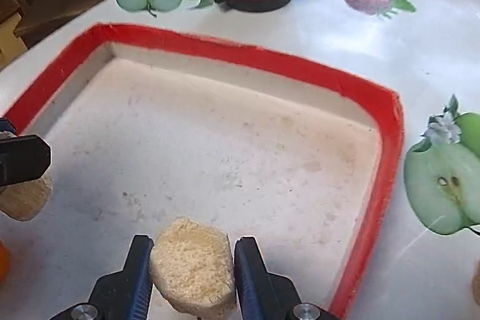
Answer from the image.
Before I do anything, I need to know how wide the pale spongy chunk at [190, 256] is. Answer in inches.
1.1 inches
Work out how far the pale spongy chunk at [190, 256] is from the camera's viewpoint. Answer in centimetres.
10.5 centimetres
